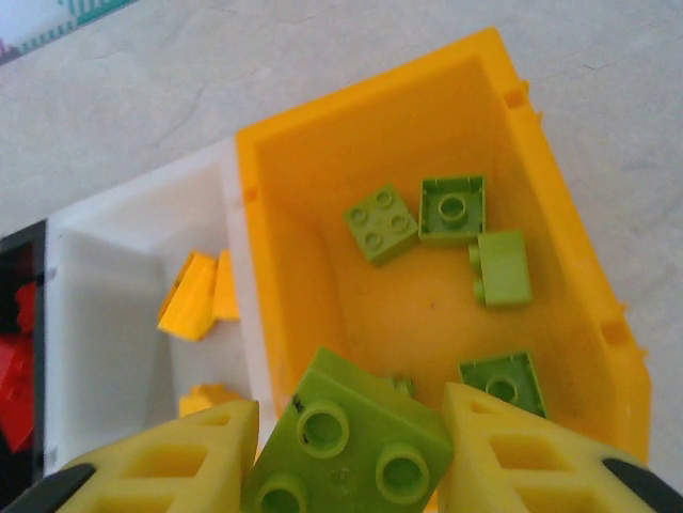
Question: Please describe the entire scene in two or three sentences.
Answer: A gripper with yellow fingers holds a green toy brick near an orange-yellow bin in which other green bricks lie. Beside it are a white bin containing yellow bricks and a black bin containing red pieces. The bins rest on a pale surface, and part of a teal and white patterned item is visible in the upper left corner.

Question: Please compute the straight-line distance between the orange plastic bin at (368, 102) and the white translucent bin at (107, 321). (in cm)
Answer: About 17.8 cm apart.

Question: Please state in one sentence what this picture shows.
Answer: The picture shows a yellow gripper holding a green toy brick above a row of bins that contain toy bricks.

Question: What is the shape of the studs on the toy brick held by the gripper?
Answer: Round and hollow

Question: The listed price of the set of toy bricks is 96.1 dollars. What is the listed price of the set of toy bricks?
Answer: The listed price is 96.1 dollars.

